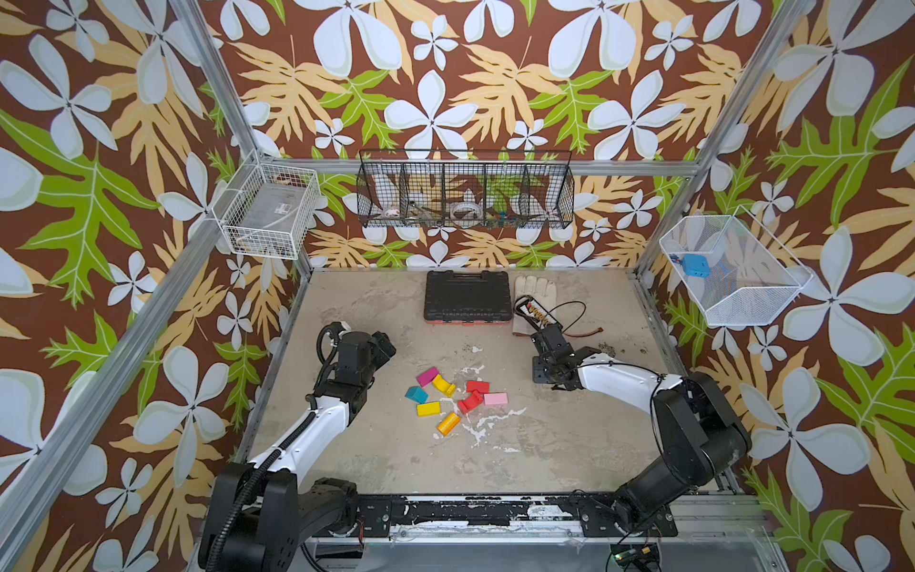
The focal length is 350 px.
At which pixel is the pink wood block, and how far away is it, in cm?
(490, 399), 92.1 cm
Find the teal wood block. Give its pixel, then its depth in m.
(415, 393), 0.913 m
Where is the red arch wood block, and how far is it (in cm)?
(464, 406), 89.4 cm
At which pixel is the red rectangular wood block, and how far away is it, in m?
(472, 385), 0.954 m
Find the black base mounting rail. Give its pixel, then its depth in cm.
(380, 513), 75.8 cm
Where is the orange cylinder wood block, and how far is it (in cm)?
(447, 425), 87.7 cm
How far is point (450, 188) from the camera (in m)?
0.981
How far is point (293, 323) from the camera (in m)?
1.122
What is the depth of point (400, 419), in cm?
89.7
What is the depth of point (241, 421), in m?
0.899
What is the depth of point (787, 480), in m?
0.704
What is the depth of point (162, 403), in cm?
64.3
